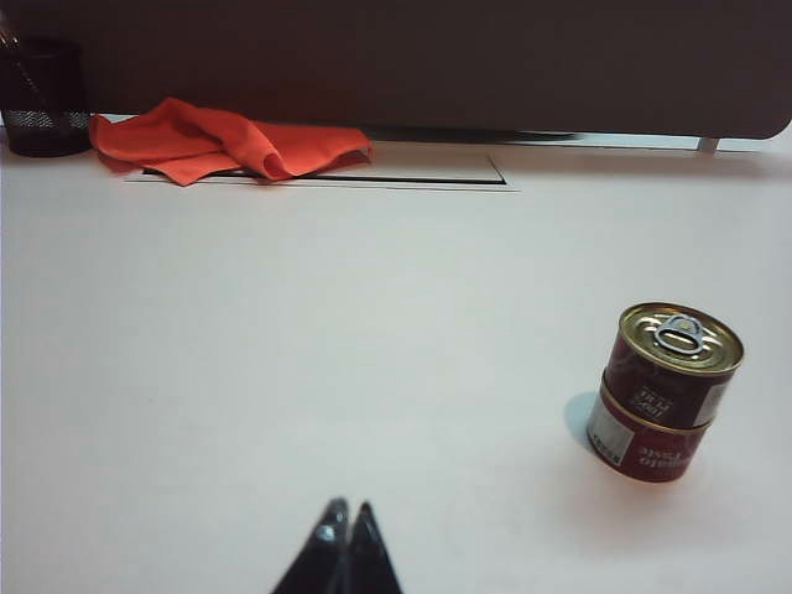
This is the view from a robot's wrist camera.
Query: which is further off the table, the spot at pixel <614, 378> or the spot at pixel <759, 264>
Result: The spot at pixel <614, 378>.
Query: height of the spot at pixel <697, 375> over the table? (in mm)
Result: 70 millimeters.
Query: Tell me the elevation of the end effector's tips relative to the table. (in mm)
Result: 137 millimeters.
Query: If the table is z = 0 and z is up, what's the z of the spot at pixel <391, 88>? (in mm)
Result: 66 millimeters.
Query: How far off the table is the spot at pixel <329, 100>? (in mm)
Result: 48 millimeters.
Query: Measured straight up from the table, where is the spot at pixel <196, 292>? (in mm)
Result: 0 millimeters.
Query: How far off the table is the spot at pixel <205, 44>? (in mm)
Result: 100 millimeters.
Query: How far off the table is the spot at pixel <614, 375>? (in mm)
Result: 49 millimeters.
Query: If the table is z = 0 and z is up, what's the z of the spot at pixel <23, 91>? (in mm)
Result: 64 millimeters.
